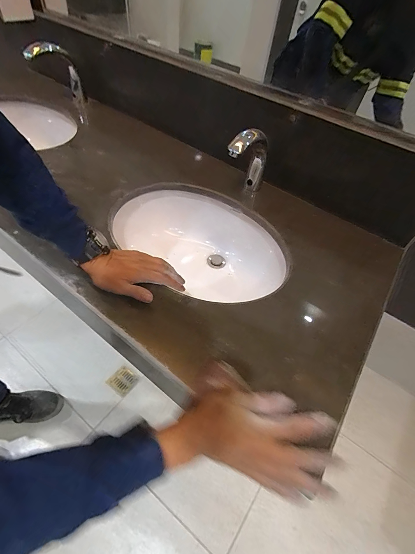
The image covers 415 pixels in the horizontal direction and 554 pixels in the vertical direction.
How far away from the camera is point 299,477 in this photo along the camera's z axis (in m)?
0.320

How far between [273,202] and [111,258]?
517 millimetres

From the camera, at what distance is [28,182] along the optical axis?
0.398 meters

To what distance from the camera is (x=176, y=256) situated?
0.812 m

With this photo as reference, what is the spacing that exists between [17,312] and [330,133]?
147.4 centimetres

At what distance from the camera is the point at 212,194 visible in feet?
2.434

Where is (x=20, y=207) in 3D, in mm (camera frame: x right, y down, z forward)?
(-278, -103, 408)

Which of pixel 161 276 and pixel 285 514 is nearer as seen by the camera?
pixel 161 276

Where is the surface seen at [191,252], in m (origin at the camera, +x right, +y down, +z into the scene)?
(-0.049, -0.075, 0.836)

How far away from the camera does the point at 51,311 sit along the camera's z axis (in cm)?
135.5

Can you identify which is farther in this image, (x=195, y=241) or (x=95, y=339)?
(x=95, y=339)

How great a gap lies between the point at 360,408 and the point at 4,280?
1.775 m

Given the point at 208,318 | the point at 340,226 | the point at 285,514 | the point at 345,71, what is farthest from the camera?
the point at 345,71

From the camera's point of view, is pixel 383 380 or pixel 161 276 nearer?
pixel 161 276

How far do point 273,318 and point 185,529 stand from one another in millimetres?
886

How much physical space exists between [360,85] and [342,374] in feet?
4.575

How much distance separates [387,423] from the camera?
1.183m

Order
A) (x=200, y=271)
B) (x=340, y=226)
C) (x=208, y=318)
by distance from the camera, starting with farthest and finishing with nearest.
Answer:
(x=200, y=271)
(x=340, y=226)
(x=208, y=318)

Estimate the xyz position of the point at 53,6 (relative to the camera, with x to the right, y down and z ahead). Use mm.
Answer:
(-524, -918, 931)

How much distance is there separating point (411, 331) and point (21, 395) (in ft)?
5.081

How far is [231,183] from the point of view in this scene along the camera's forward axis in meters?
0.789

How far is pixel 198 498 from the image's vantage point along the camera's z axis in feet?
3.191

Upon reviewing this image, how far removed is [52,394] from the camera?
110.2cm
